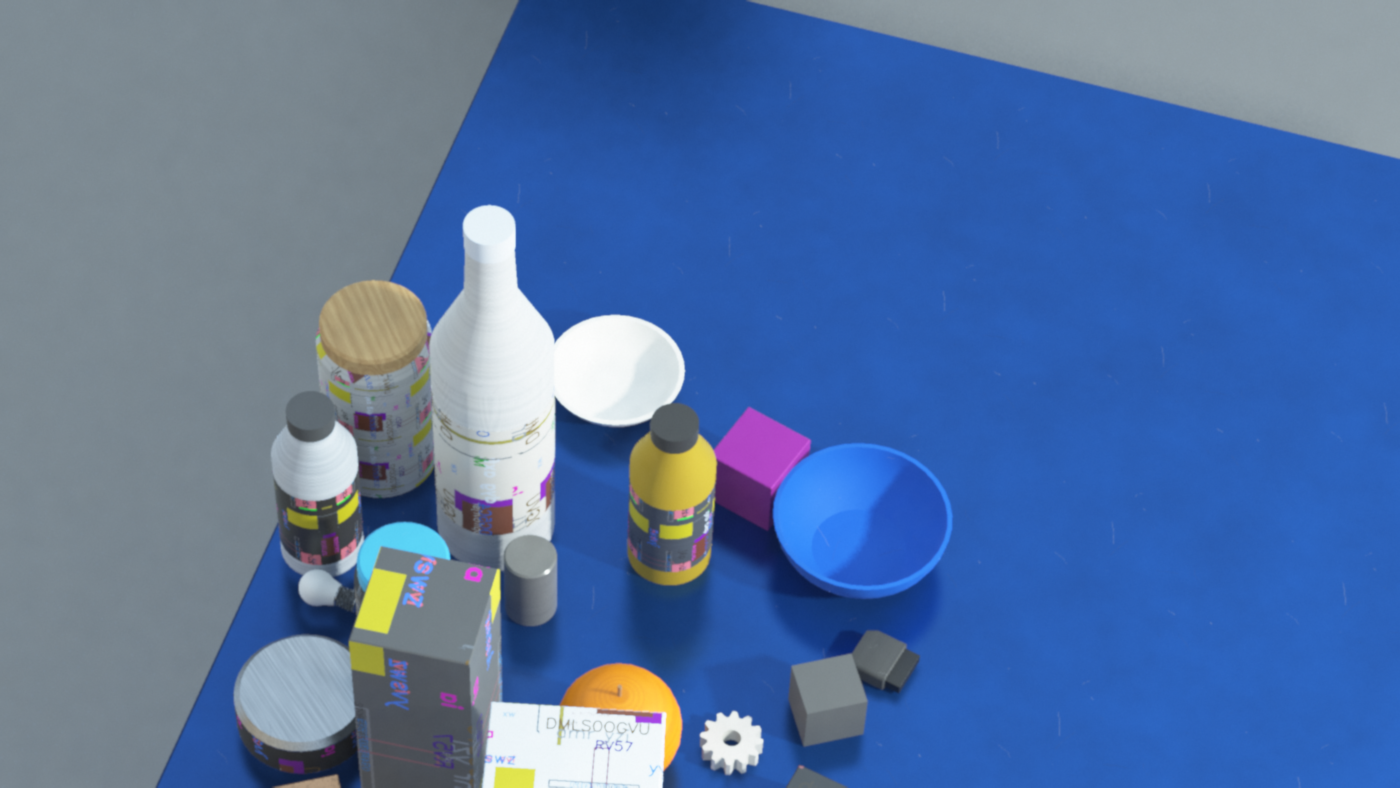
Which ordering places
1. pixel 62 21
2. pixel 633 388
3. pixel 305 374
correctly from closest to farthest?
pixel 633 388
pixel 305 374
pixel 62 21

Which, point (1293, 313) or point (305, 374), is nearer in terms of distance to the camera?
point (1293, 313)

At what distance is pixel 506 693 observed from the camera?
7.259 feet

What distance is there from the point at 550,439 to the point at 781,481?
164 millimetres

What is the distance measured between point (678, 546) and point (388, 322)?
0.760 ft

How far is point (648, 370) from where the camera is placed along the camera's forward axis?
2364mm

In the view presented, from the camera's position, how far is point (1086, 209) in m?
2.47

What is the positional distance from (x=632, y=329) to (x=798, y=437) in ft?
0.51

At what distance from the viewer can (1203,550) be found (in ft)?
7.53

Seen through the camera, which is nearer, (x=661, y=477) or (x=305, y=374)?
(x=661, y=477)

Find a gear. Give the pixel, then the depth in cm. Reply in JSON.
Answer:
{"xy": [731, 753], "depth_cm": 217.7}

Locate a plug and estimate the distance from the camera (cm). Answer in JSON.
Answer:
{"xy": [884, 661], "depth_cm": 222.0}

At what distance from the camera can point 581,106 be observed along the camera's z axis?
2512 mm

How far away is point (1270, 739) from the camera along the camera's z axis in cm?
221.0

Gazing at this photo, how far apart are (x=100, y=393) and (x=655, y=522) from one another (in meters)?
1.01

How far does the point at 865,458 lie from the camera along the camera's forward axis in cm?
229.3

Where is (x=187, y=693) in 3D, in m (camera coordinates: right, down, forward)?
(-0.424, 0.248, 2.910)

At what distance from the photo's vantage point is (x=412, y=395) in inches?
87.45

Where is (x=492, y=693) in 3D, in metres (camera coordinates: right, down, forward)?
(-0.123, 0.178, 2.094)
